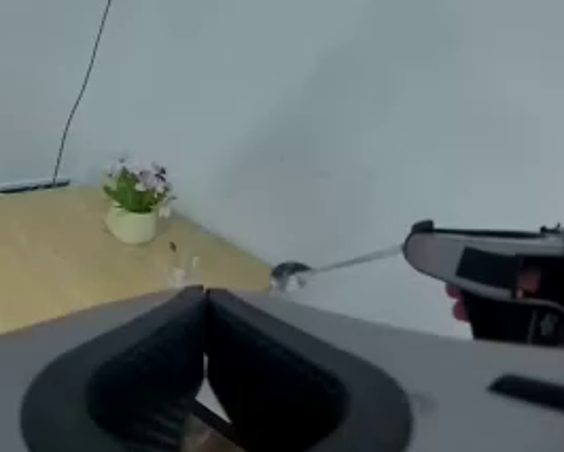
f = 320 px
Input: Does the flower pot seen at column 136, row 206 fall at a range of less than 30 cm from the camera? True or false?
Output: false
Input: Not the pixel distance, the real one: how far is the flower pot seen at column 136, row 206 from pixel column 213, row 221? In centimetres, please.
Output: Close to 27.8 cm.
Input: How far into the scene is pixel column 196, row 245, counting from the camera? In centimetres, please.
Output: Around 83.2 cm.
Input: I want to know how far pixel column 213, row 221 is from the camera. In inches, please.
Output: Roughly 36.7 in.
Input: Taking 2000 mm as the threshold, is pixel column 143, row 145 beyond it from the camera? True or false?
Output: false
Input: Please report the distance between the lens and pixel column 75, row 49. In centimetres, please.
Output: About 74.1 cm.
